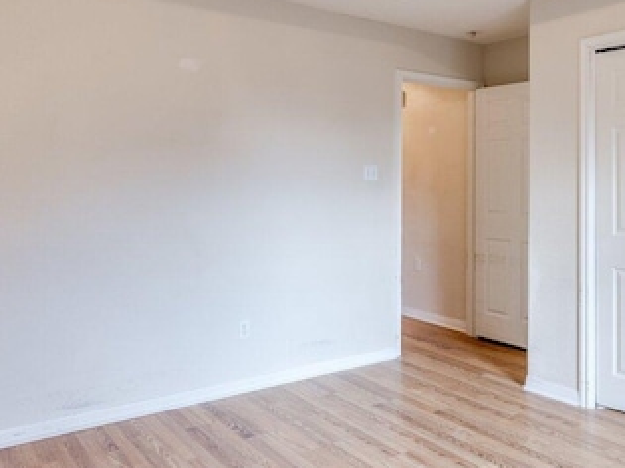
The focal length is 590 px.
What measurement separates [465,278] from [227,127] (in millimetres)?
2632

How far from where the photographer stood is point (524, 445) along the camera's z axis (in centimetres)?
298

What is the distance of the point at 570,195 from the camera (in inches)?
136

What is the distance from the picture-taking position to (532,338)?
3.76 m

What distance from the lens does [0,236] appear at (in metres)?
2.87

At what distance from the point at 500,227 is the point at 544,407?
158 cm

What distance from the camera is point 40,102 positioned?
2918mm

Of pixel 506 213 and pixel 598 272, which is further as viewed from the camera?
pixel 506 213

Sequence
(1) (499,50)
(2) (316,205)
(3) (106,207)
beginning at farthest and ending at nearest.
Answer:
(1) (499,50), (2) (316,205), (3) (106,207)

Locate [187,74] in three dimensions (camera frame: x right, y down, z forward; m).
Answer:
(-0.73, -0.94, 3.36)

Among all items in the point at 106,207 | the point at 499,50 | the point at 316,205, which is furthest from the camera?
the point at 499,50

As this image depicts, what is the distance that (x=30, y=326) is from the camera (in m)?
3.00

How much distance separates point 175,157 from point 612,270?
2557 millimetres

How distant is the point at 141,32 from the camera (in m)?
3.19

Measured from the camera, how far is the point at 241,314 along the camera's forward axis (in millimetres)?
3693

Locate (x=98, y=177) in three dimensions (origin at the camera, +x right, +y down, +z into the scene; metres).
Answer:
(-1.14, -0.31, 3.11)

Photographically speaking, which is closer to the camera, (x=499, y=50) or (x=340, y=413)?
(x=340, y=413)

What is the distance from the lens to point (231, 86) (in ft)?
11.5

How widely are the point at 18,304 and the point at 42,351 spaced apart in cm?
28

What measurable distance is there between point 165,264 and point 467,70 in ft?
9.51

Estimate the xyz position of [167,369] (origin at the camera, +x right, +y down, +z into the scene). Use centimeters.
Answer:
(-82, 76, 344)

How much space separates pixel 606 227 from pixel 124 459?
9.20 ft
